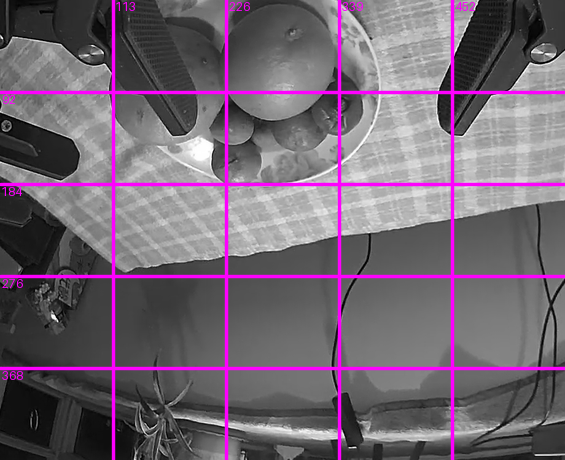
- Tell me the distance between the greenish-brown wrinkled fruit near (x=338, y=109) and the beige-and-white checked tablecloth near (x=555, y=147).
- 19.5 centimetres.
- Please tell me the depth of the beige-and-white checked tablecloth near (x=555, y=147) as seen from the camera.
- 24.8 centimetres.
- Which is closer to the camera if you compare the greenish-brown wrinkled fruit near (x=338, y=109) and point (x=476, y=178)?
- The greenish-brown wrinkled fruit near (x=338, y=109).
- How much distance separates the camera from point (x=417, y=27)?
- 20.4 centimetres.
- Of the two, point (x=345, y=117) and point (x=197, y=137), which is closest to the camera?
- Point (x=345, y=117).
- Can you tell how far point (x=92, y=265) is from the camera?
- 89.2 centimetres.
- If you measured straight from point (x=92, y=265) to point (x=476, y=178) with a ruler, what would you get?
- 90.4 centimetres.
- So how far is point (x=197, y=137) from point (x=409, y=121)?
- 16.5 centimetres.
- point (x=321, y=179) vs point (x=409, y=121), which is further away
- Point (x=321, y=179).
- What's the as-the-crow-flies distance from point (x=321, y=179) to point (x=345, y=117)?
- 12.2 centimetres.
